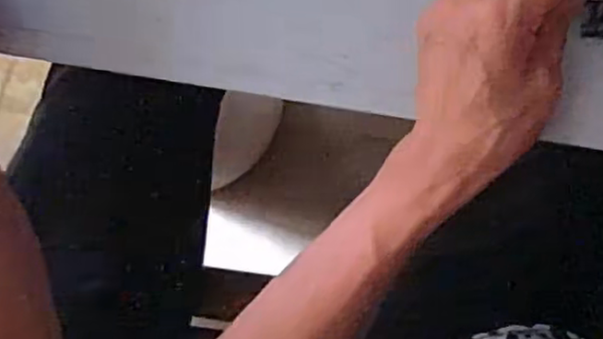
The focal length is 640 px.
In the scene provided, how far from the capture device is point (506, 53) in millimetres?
260

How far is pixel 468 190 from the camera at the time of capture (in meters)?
0.296

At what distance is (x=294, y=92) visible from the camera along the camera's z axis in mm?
364

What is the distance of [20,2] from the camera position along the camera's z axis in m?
0.400

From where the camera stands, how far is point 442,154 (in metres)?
0.291

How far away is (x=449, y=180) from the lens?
0.961 ft

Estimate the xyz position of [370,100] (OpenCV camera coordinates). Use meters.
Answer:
(0.039, -0.038, 0.347)

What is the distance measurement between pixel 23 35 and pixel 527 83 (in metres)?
0.288

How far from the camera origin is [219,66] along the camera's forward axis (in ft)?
1.240

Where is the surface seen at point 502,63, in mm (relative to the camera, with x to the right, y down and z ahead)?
(87, -46, 263)

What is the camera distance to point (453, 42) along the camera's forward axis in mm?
275

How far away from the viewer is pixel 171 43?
15.21 inches

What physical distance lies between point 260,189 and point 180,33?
23.18 inches

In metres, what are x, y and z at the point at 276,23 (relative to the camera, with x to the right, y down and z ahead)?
(-0.012, -0.084, 0.368)
